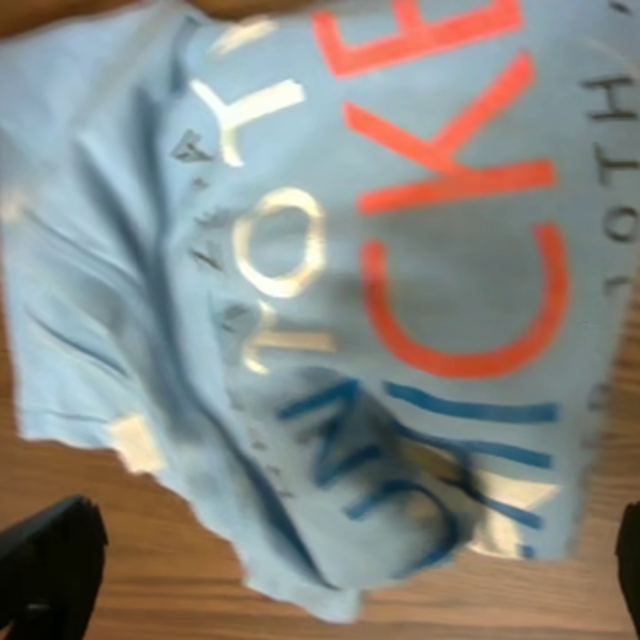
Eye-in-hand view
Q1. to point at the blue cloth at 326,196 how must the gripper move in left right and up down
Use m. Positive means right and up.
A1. [-0.011, 0.030]

